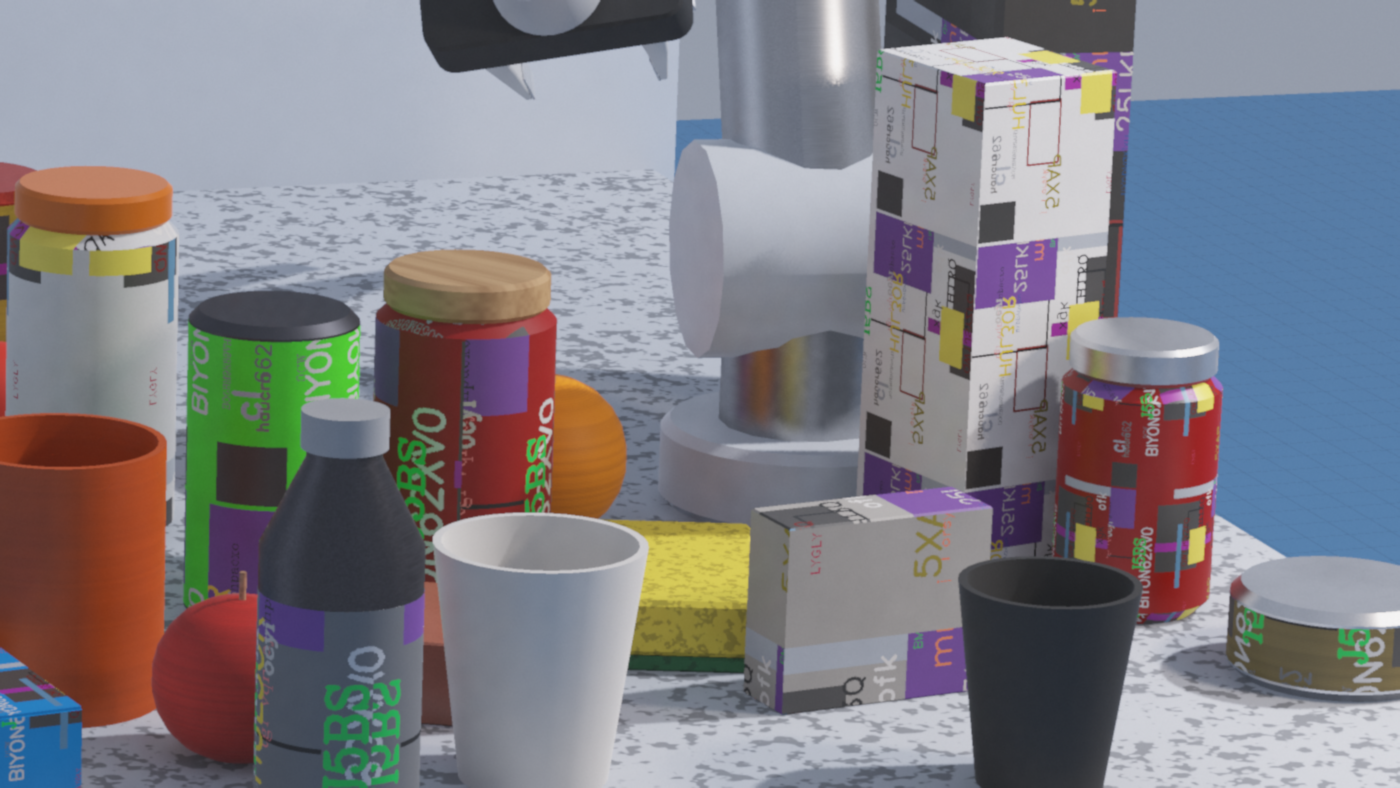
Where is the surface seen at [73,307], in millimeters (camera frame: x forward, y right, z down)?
(2369, -248, -34)

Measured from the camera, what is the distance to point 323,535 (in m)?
2.01

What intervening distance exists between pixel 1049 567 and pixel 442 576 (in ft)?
0.74

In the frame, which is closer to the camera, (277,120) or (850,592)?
(850,592)

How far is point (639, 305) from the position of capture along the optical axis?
2832 mm

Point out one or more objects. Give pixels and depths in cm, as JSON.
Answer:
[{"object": "cup", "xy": [537, 644], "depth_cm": 209.6}, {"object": "box", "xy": [981, 271], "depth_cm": 234.8}]

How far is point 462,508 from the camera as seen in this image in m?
2.33

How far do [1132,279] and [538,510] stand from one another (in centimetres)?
422.3

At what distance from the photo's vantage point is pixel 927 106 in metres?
2.36

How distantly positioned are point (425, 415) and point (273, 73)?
73.2 cm

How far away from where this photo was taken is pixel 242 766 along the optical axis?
214.3 cm

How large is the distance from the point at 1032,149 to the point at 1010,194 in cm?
2.0

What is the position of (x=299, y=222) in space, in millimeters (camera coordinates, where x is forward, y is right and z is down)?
(2971, -199, -85)

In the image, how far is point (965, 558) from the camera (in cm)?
224.7

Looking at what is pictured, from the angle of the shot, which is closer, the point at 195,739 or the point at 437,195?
the point at 195,739

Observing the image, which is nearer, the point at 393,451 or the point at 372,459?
the point at 372,459

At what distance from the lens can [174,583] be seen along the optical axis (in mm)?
2360

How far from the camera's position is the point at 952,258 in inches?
92.87
